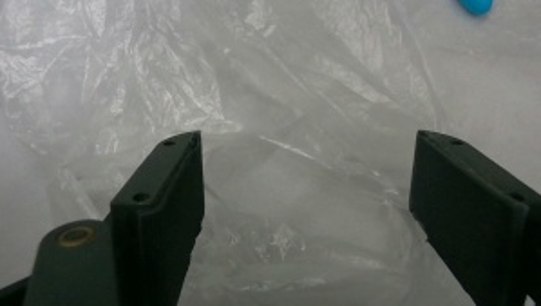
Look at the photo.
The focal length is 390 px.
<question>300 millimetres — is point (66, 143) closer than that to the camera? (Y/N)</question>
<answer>Y</answer>
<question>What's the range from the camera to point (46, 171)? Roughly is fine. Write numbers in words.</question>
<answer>One hundred thirty-nine millimetres</answer>
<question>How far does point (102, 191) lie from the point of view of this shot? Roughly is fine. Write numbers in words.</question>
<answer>One hundred thirty-six millimetres</answer>
